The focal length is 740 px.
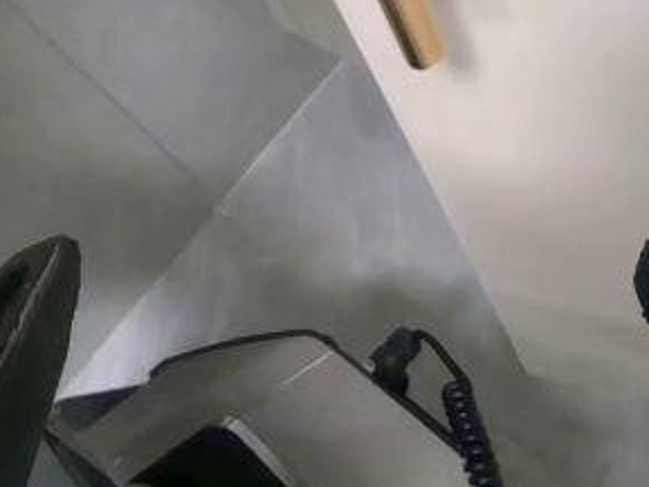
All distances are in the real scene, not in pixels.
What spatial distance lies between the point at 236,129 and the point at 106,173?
0.183 m

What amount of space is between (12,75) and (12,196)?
0.129m

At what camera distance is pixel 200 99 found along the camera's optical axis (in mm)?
873

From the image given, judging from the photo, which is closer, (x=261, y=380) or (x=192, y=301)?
(x=261, y=380)

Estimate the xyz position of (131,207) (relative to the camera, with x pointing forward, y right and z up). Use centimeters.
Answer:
(86.2, -22.8, 4.2)

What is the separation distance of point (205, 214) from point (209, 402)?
38.0cm

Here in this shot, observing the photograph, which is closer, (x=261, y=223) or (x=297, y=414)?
(x=297, y=414)

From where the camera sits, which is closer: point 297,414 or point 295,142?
point 297,414

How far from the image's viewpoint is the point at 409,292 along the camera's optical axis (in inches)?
31.56

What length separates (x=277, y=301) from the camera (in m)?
0.860

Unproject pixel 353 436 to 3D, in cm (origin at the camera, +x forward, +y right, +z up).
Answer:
(55.0, 2.2, -14.6)

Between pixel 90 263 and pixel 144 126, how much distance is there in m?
0.177

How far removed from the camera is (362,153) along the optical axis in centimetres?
89.9

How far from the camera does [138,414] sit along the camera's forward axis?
63.0 cm

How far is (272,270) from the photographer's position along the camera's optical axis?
0.881 metres

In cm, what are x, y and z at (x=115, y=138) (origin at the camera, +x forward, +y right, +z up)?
(81.6, -23.3, 11.8)

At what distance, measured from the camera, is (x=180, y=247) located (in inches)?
36.77

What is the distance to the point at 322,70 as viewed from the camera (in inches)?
38.53

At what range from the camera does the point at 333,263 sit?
854mm

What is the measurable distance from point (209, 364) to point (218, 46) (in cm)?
40.7

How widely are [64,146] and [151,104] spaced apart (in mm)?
112
